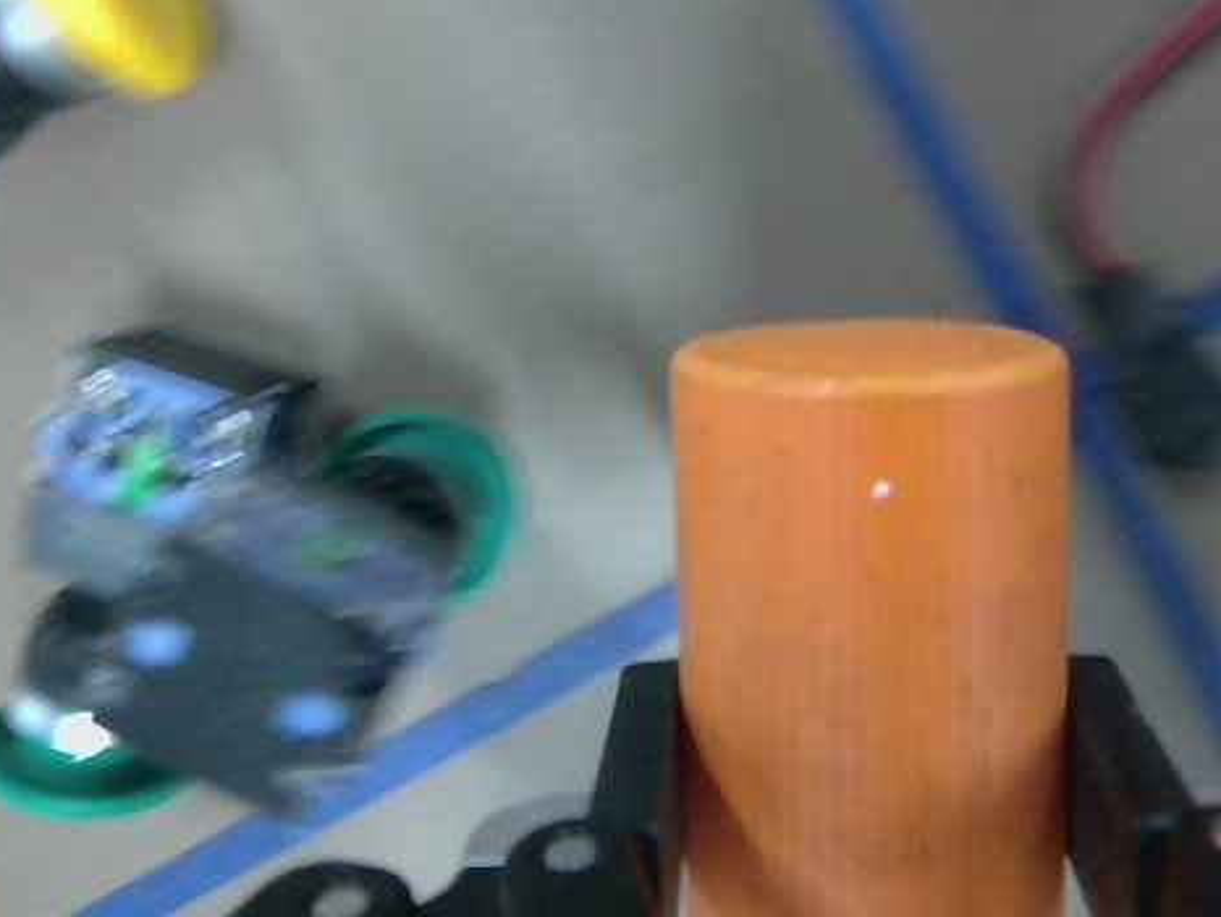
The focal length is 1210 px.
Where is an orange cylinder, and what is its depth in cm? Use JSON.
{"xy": [871, 470], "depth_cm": 12.4}
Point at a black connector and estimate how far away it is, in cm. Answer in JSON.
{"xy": [1185, 412], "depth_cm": 24.1}
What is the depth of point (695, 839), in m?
0.134
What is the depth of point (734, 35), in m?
0.233
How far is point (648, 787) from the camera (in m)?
0.119
